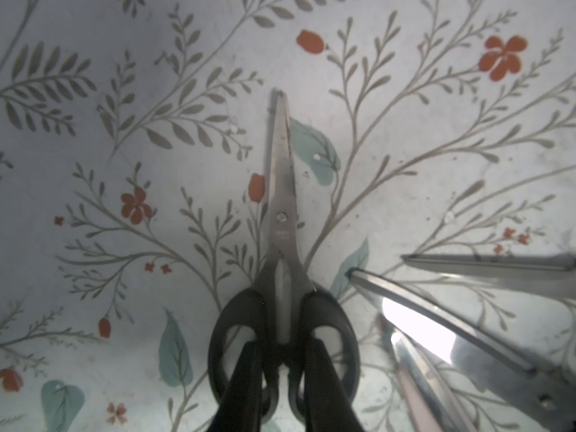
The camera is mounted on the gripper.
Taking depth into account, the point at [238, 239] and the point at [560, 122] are 0.117 m apart.
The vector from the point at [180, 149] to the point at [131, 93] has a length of 0.025 m.
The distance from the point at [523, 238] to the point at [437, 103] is 0.055 m.
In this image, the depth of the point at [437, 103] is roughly 0.084 m.
